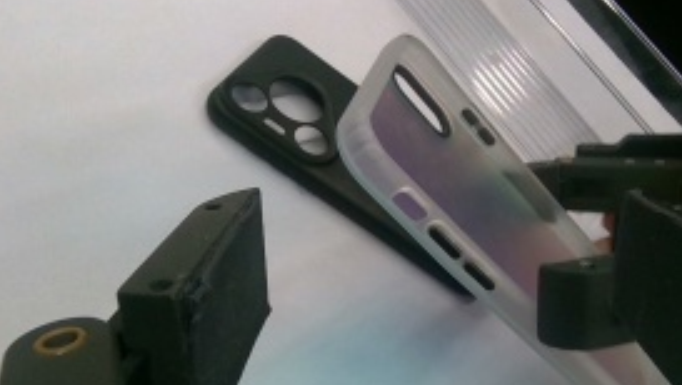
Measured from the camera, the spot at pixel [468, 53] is 38.5 centimeters away.
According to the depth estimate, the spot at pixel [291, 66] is 29.4 centimeters from the camera.
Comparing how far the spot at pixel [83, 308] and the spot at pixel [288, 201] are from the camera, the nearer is the spot at pixel [83, 308].
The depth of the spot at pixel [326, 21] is 34.2 centimeters.
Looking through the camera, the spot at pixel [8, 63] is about 23.7 centimeters away.
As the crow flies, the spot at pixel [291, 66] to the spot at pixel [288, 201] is 8.0 centimeters.
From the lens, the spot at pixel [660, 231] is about 8.6 centimeters away.
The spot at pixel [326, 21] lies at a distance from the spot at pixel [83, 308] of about 22.3 centimeters.
